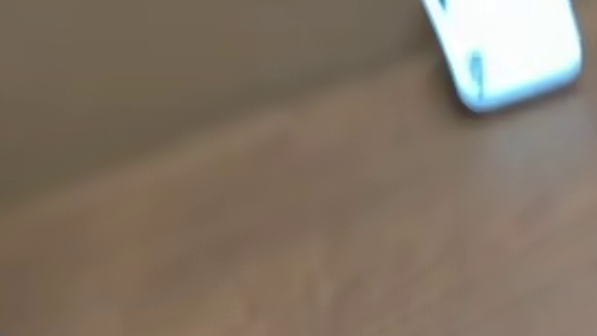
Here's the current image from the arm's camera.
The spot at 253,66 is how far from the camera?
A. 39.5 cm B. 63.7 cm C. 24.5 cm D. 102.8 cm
B
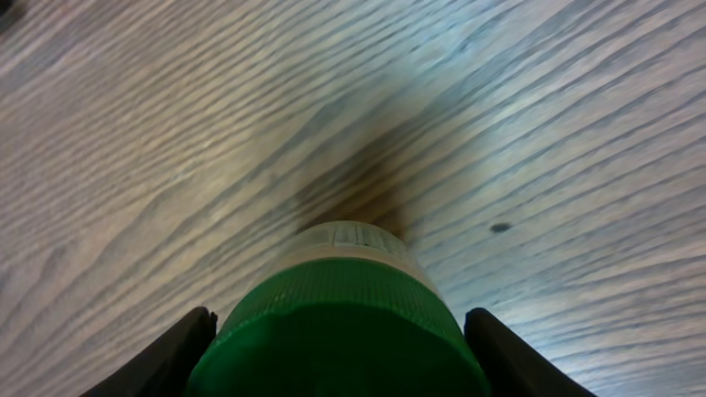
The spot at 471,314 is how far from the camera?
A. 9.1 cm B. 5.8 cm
A
